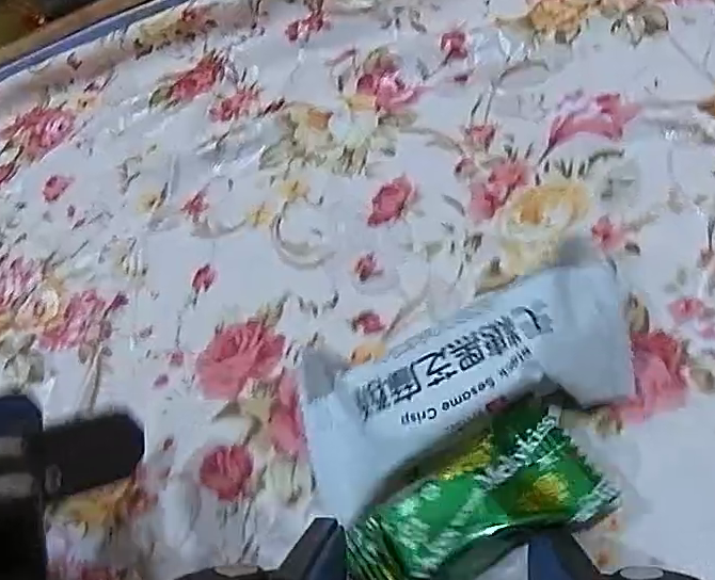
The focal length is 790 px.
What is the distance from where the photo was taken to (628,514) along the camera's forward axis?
15.9 cm

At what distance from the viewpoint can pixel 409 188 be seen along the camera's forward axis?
236mm

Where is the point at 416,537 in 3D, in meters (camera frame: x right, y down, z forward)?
(0.011, 0.049, 0.152)

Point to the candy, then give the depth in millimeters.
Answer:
(487, 509), 151 millimeters

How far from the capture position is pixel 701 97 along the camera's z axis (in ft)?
0.70

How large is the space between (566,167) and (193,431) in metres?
0.13

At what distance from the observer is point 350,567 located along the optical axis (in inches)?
6.17

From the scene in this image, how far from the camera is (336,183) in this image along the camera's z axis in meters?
0.25

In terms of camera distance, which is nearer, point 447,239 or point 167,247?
point 447,239

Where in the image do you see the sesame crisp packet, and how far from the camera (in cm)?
(476, 370), 17.3 cm

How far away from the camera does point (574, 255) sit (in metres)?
0.19

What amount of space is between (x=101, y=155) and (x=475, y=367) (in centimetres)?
20.7

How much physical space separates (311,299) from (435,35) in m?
0.11

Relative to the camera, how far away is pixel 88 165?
31.5cm

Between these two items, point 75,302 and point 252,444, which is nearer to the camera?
point 252,444

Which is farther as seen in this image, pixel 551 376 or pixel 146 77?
pixel 146 77

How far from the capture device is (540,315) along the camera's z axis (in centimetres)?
17.6

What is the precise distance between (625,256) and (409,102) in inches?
3.83

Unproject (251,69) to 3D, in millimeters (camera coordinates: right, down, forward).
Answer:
(-42, -86, 302)
